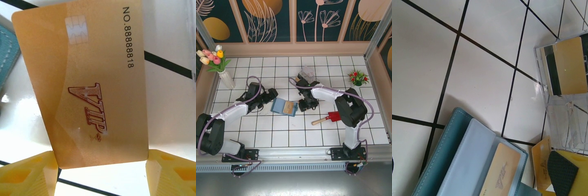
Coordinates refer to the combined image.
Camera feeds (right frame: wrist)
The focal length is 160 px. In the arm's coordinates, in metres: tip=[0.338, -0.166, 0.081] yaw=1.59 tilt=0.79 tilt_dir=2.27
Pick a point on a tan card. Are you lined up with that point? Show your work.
Tan card: pixel (501, 172)
Where the gripper would land, going straight down: (422, 135)
Gap right in the picture ≈ 0.096 m
Gap up in the picture ≈ -0.056 m
Picture right, in the arm's axes = (cos(yaw), sin(yaw)) = (cos(1.59), sin(1.59)) = (-0.019, 1.000)
Picture up, in the arm's axes = (-sin(yaw), cos(yaw)) = (-1.000, -0.019)
Move = gap right · picture right + gap up · picture up = 0.096 · (-0.019, 1.000) + (-0.056) · (-1.000, -0.019) = (0.054, 0.097) m
Goal = tip + move = (0.338, -0.166) + (0.054, 0.097) = (0.392, -0.069) m
Length of the move = √(0.054² + 0.097²) = 0.111 m
Lined up (within 0.02 m)? 0.111 ≥ 0.02, so no
